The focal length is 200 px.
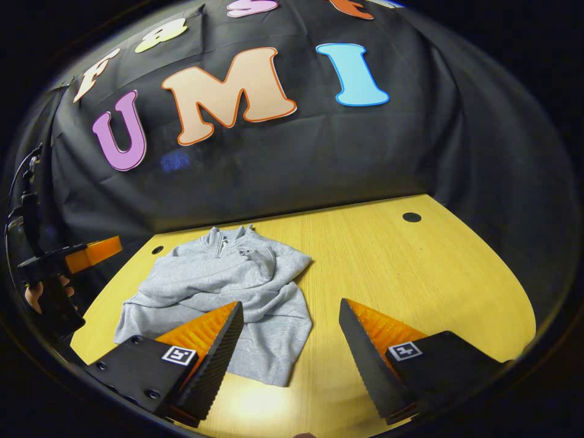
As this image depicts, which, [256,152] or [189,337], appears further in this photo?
[256,152]

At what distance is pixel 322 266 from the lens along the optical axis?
15.50 inches

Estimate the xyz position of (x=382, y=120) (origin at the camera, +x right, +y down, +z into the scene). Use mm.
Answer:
(271, -334, 469)

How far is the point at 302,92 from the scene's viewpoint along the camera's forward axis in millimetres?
448

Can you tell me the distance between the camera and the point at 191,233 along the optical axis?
2.271ft

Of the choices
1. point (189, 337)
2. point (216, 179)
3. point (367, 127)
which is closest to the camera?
point (189, 337)

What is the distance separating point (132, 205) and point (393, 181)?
0.981m

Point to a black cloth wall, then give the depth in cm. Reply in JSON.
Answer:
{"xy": [264, 158], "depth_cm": 55.2}

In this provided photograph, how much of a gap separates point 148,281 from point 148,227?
0.481m

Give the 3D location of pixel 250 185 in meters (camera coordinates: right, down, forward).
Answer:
(-0.128, -0.121, 0.597)

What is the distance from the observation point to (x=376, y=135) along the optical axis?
494 mm

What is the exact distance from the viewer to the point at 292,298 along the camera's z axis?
31.2 cm

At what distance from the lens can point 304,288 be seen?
34.6 cm

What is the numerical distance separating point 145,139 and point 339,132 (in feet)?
2.025

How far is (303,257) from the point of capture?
0.395m

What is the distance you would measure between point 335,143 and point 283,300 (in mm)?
477

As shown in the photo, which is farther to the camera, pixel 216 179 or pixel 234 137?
pixel 216 179

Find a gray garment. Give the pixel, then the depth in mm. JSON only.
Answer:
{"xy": [228, 286], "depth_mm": 332}

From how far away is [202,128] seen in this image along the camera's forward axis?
487mm
